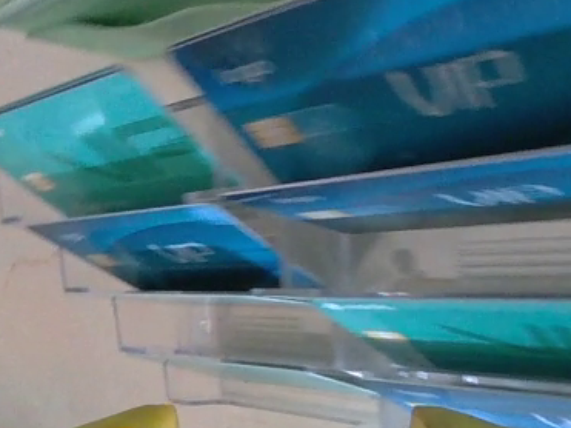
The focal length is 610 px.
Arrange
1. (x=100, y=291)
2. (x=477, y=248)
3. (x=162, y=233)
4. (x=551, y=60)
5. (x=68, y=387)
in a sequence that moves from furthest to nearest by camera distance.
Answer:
(x=68, y=387) → (x=100, y=291) → (x=477, y=248) → (x=162, y=233) → (x=551, y=60)

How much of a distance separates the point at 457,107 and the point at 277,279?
0.076m

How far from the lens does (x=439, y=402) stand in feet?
0.564

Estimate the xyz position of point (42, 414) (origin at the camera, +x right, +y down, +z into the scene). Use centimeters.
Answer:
(-14.6, 12.0, 36.0)

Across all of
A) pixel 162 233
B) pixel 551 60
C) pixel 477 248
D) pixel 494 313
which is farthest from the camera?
pixel 477 248

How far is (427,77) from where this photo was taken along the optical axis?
106 millimetres

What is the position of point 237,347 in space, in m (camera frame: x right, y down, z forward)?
(-0.021, 0.058, 0.262)

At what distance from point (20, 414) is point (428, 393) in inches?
11.82

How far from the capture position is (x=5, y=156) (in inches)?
7.17

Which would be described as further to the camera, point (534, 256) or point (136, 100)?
point (534, 256)

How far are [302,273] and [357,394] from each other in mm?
83

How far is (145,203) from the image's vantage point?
0.591 ft

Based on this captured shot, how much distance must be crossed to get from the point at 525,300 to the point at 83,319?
0.267 metres

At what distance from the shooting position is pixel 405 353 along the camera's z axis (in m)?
0.164

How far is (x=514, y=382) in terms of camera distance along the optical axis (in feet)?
0.494

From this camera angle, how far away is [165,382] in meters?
0.291

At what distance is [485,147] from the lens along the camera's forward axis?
0.115 meters

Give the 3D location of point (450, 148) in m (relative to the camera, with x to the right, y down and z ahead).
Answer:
(0.032, -0.013, 0.118)

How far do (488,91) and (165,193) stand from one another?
9.7 cm

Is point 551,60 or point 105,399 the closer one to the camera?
point 551,60

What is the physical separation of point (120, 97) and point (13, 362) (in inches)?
11.91

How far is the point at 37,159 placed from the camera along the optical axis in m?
0.177

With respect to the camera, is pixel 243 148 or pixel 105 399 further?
pixel 105 399
